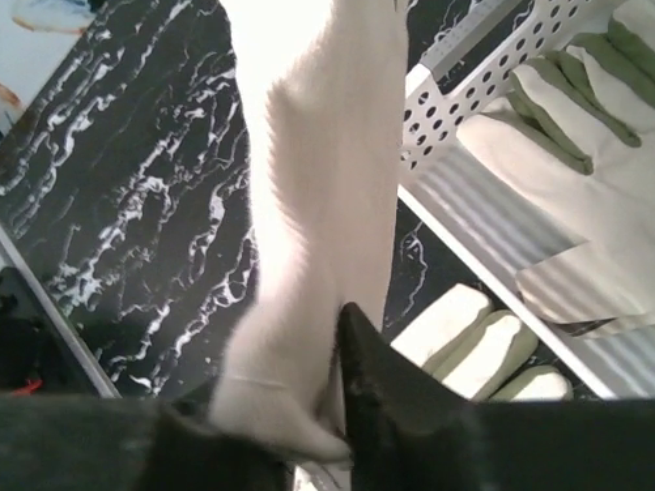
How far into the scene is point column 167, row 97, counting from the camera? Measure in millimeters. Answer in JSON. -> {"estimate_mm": 508}
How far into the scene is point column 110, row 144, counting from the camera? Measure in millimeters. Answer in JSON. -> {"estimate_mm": 524}
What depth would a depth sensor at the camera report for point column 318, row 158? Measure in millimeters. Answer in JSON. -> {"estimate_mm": 114}
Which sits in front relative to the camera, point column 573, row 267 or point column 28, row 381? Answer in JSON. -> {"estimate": "point column 573, row 267"}
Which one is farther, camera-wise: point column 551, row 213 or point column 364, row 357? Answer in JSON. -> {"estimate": "point column 551, row 213"}
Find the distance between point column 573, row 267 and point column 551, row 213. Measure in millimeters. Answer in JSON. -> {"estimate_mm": 36}
